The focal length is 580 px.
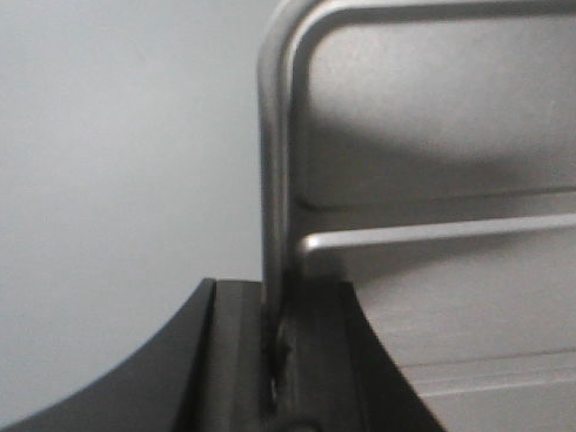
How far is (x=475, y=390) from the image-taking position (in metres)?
0.168

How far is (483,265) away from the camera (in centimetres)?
14.0

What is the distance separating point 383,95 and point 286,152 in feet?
0.072

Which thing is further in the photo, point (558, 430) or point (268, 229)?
point (558, 430)

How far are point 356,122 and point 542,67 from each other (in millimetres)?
39

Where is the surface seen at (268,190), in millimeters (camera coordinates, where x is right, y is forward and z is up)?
(-4, 110, 5)

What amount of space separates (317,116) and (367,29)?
0.059ft

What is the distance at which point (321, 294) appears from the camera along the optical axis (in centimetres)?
11.2

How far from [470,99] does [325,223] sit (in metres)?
0.039

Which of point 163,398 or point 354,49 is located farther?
point 354,49

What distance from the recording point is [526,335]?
156mm

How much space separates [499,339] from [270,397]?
0.084 m

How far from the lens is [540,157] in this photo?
128 mm

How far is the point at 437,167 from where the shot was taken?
12.5 cm

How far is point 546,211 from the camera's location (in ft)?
0.436

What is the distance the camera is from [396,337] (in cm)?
15.2

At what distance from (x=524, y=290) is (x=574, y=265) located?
0.013m

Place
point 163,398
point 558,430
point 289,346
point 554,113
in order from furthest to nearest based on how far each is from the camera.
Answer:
point 558,430, point 554,113, point 289,346, point 163,398

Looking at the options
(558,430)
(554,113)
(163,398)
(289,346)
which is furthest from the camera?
(558,430)

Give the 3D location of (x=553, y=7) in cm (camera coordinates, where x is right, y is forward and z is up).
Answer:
(4.9, 10.9, 3.9)

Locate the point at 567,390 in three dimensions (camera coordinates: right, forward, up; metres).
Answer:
(0.080, 0.172, -0.050)

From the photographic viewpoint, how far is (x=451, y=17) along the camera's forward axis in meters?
0.106
